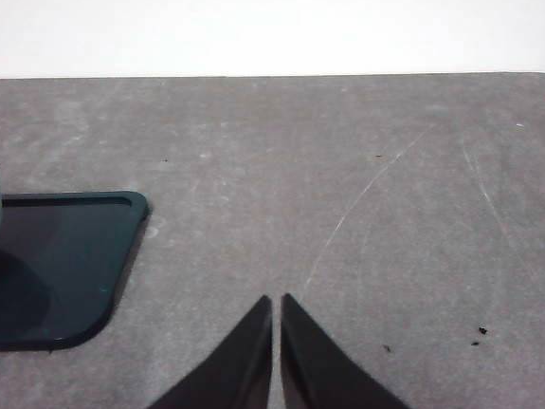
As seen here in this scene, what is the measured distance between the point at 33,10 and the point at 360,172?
1.733ft

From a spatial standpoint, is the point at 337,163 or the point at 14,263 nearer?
the point at 14,263

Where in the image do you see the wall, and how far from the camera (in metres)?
(266, 22), 0.633 metres

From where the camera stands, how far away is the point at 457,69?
0.682 metres

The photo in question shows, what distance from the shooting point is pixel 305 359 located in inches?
3.36

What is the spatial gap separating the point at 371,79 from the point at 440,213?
0.363 m

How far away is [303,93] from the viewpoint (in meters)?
0.614

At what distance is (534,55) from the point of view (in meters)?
0.674

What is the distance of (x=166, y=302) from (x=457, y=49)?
606mm

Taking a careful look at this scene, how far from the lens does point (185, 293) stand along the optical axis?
0.931 ft

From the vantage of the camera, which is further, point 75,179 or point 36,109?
point 36,109

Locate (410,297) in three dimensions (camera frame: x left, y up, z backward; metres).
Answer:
(-0.091, -0.061, -0.281)

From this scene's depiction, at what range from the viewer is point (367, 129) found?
0.508m

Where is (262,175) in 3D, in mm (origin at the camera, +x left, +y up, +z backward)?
(10, 29, -417)

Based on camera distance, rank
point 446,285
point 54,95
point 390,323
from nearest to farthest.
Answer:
1. point 390,323
2. point 446,285
3. point 54,95

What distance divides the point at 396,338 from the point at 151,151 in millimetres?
319

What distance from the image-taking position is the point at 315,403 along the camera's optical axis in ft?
0.238

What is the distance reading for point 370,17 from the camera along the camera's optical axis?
25.01 inches
